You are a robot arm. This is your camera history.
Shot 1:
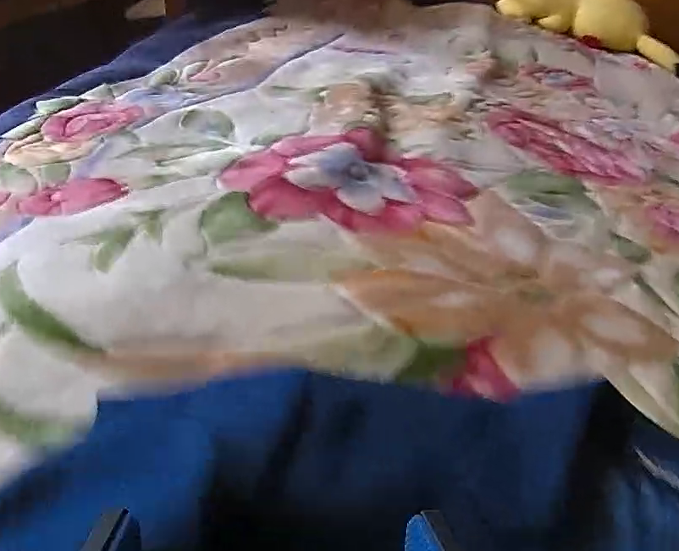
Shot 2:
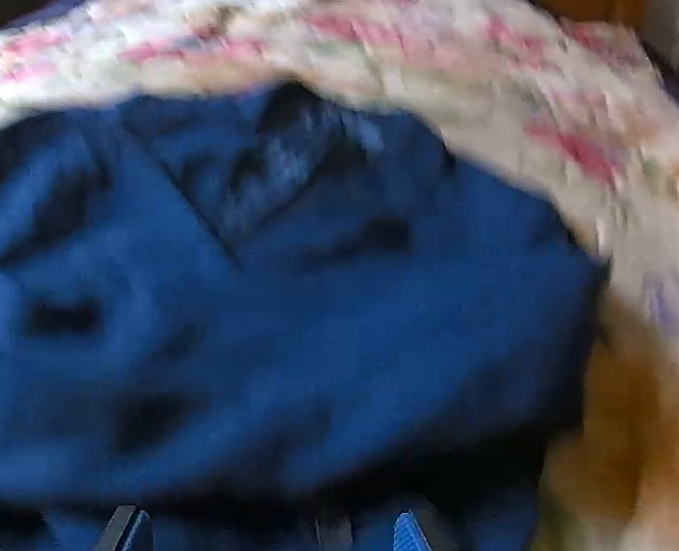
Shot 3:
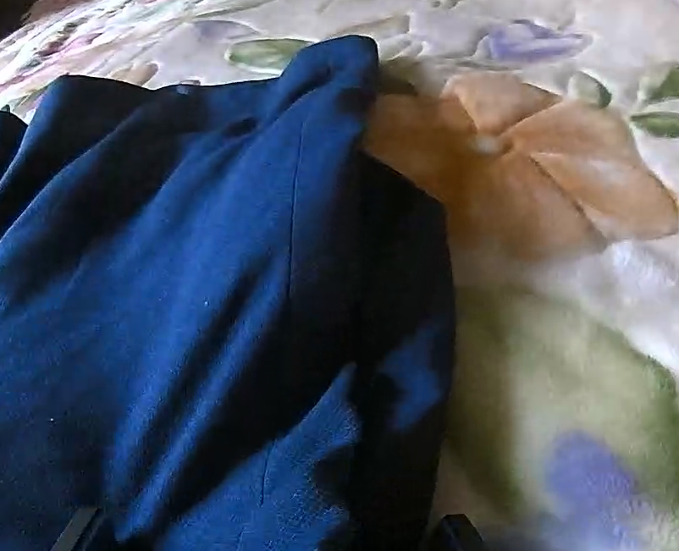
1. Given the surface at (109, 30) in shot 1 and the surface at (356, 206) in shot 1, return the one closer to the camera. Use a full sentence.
Of the surface at (109, 30) in shot 1 and the surface at (356, 206) in shot 1, nearest the camera position is the surface at (356, 206) in shot 1.
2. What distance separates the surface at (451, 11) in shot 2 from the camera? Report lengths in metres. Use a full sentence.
The depth of the surface at (451, 11) in shot 2 is 1.236 metres.
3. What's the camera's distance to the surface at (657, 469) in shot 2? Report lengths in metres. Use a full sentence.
The camera sees the surface at (657, 469) in shot 2 at a depth of 0.258 metres.
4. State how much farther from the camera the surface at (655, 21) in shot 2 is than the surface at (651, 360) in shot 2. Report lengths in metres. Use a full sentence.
The depth of the surface at (655, 21) in shot 2 exceeds that of the surface at (651, 360) in shot 2 by 1.098 metres.
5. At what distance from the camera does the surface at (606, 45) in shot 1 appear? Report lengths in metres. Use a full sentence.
The surface at (606, 45) in shot 1 is at a depth of 0.972 metres.
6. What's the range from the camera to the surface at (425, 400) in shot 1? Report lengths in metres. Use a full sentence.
The distance from the camera to the surface at (425, 400) in shot 1 is 0.211 metres.
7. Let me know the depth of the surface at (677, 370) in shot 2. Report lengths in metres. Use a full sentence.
The estimated depth of the surface at (677, 370) in shot 2 from the camera is 0.332 metres.
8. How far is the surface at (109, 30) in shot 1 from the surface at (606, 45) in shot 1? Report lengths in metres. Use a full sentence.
The distance separating the surface at (109, 30) in shot 1 and the surface at (606, 45) in shot 1 is roughly 1.208 metres.
